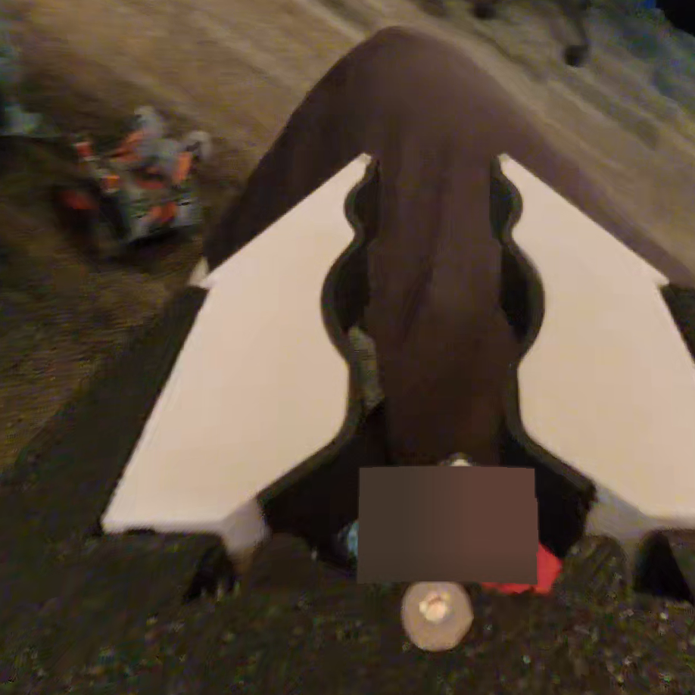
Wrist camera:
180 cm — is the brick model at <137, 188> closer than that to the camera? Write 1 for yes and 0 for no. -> 1
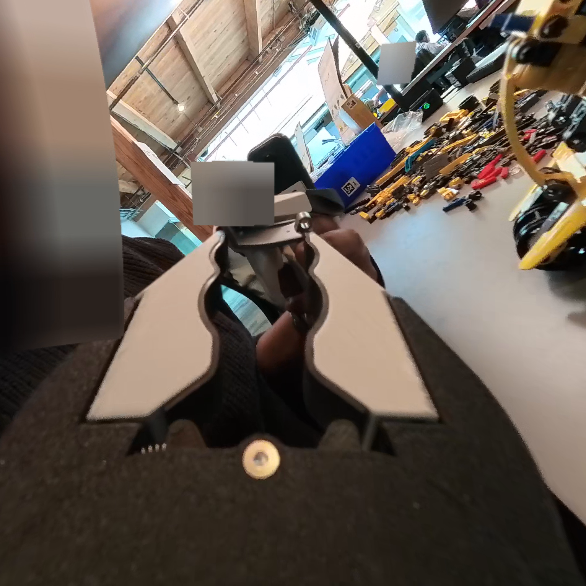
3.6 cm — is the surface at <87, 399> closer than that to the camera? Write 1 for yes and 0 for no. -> 0
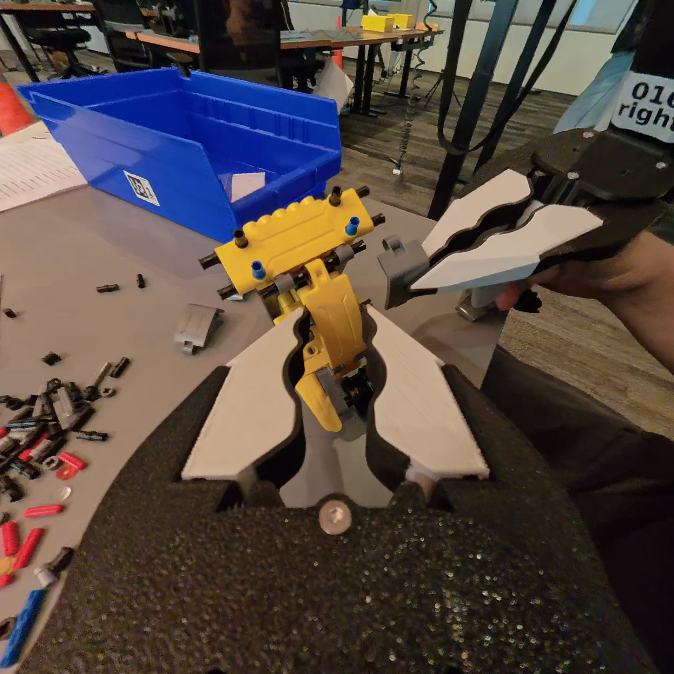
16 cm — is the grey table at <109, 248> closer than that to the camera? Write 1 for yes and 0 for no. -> 0
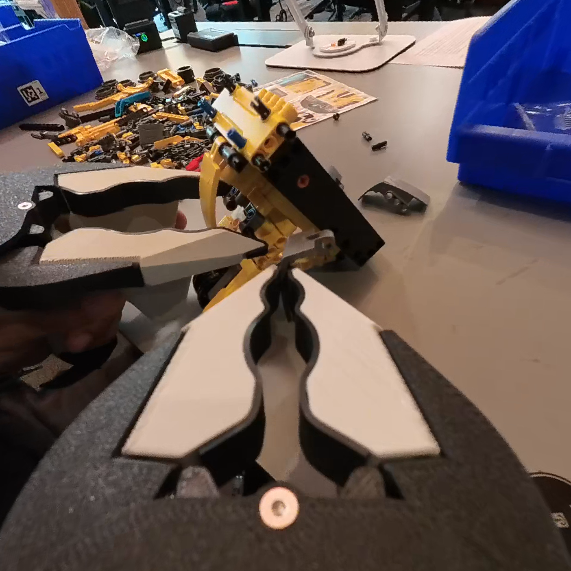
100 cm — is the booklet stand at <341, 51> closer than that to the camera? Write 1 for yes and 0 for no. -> 1
